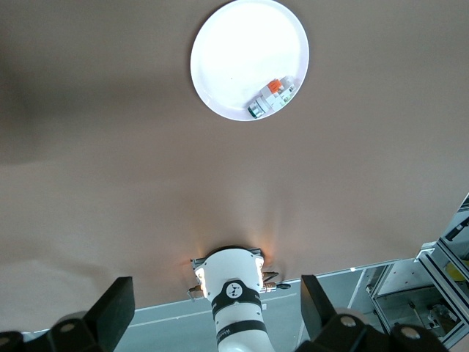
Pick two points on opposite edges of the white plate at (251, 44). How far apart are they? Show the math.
Real size ≈ 18.3 cm
Edges: (195, 88), (301, 25)
Size in pixels = √((301 - 195)² + (88 - 25)²) = 123 px
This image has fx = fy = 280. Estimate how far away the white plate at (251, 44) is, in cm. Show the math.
Depth = focal length × real size / size in pixels = 280 × 18.3 / 123 = 41.7 cm
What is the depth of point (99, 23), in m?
0.380
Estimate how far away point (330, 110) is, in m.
0.528
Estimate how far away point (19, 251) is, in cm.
62.0
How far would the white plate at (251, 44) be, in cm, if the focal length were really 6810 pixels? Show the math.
Depth = focal length × real size / size in pixels = 6810 × 18.3 / 123 = 1013.2 cm
